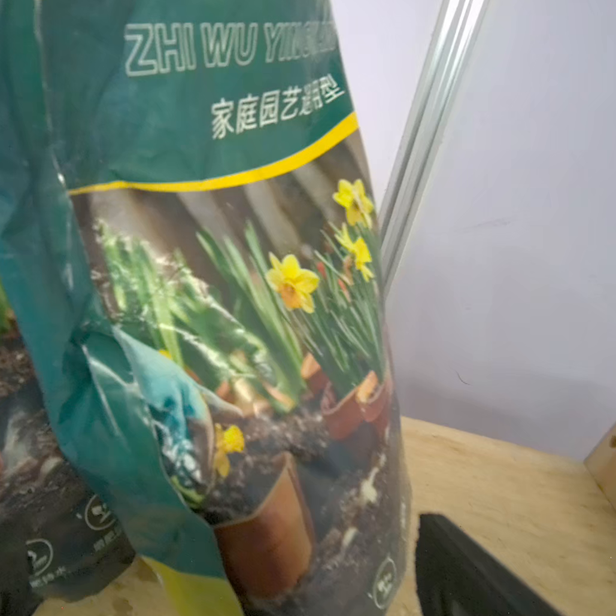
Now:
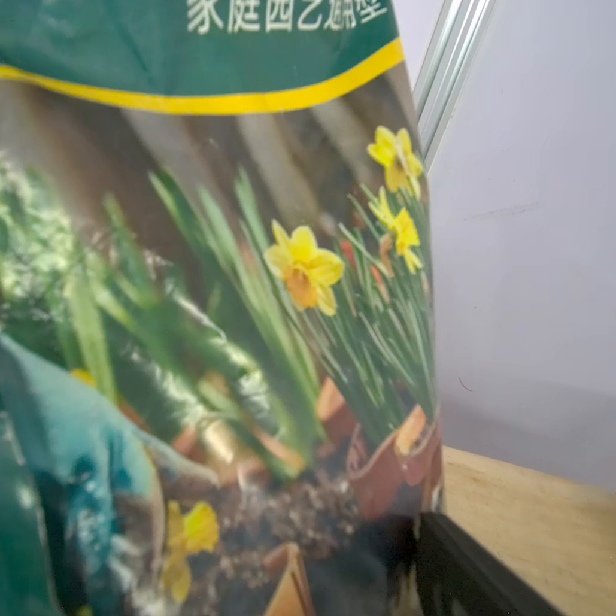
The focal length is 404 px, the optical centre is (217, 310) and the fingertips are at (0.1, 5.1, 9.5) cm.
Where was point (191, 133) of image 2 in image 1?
[216, 201]
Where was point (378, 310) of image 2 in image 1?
[343, 308]
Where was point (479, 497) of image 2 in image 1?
[457, 462]
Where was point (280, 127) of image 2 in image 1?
[272, 189]
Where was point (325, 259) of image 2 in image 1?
[305, 275]
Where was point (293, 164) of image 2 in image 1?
[281, 213]
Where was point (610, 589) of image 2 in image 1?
[563, 531]
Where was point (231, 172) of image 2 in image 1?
[242, 223]
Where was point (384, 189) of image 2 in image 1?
[345, 224]
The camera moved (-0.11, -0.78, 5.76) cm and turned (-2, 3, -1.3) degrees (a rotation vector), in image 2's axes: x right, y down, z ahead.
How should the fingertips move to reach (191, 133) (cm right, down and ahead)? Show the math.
In image 1: (216, 201)
Lens distortion: small
Corrected for the turn = (216, 201) rotated by (2, -3, 1.3) degrees = (197, 185)
Shift in y = 185 - 133 = 52 px
Pixels from centre = 185 - 310 = -125 px
Depth = (focal length * move down - pixels from centre * move ahead) / shift = (404 * (-0.78) - (-125) * 5.76) / 52 = (-315.12 - (-720)) / 52 = 404.88 / 52 = 7.8 cm
Right of the camera ≈ -0.5 cm
Down from the camera ≈ -3.2 cm
From the fingertips = (right, down, depth) - fingertips = (-0.5, -3.2, 7.8) - (0.1, 5.1, 9.5) = (-0.6, -8.3, -1.7) cm
Would closing now pinch that exact spot? no
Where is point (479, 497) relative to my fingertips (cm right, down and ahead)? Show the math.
In image 1: (457, 462)
Lens distortion: small
Corrected for the turn = (457, 462) rotated by (2, -3, 1.3) degrees = (423, 447)
Shift in x = 423 - 479 = -56 px
Pixels from centre = 423 - 217 = 206 px
Depth = (focal length * move right - pixels from centre * move ahead) / shift = (404 * (-0.11) - 206 * 5.76) / (-56) = (-44.44 - 1186.56) / (-56) = -1231 / (-56) = 22.0 cm
Right of the camera ≈ 14.3 cm
Down from the camera ≈ 9.6 cm
From the fingertips = (right, down, depth) - fingertips = (14.3, 9.6, 22.0) - (0.1, 5.1, 9.5) = (14.2, 4.5, 12.5) cm
Would closing now pinch that exact spot? no
